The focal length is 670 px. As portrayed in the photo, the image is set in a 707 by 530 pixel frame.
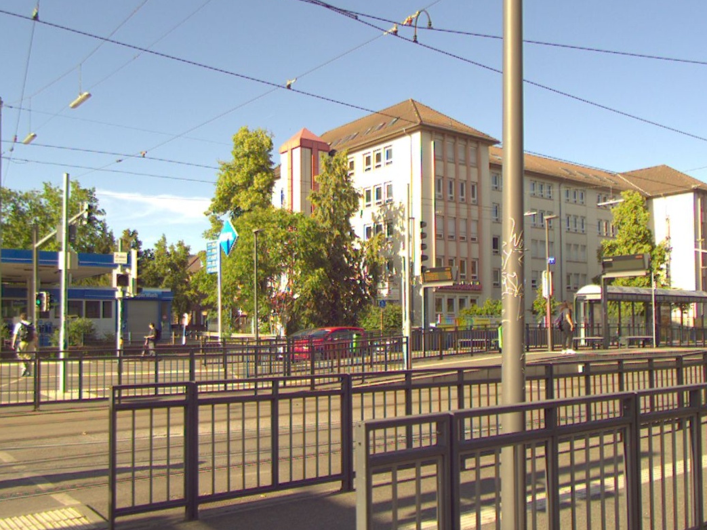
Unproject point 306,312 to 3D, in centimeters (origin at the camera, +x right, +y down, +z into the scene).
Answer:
(-379, 365, 5347)

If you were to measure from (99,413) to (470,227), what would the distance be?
52639mm

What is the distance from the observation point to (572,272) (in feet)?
262

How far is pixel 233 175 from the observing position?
63144mm

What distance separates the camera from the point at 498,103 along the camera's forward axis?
3.38 metres

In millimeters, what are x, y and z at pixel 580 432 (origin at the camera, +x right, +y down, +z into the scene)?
(2788, 1997, 8377)

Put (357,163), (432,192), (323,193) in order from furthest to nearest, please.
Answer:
(357,163)
(432,192)
(323,193)

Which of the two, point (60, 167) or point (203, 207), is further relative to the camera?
point (203, 207)

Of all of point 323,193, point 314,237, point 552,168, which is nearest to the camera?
point 314,237

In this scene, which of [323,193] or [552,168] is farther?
[552,168]

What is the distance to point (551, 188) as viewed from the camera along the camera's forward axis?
77693 mm

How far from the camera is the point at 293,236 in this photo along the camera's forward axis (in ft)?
151

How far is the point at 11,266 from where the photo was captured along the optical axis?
41009 millimetres

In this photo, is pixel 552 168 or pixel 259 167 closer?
pixel 259 167

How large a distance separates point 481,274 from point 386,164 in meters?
12.7

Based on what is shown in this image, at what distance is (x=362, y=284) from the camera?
55.1 meters

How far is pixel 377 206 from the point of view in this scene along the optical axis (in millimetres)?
60335

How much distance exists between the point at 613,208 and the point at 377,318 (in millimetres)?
37641

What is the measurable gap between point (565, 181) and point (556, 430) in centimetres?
7524

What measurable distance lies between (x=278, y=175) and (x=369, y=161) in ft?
29.7

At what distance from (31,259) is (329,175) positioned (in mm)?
23858

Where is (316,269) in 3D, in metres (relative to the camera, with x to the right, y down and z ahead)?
(-2.61, 0.32, 46.44)

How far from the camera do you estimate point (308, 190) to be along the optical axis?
5320cm
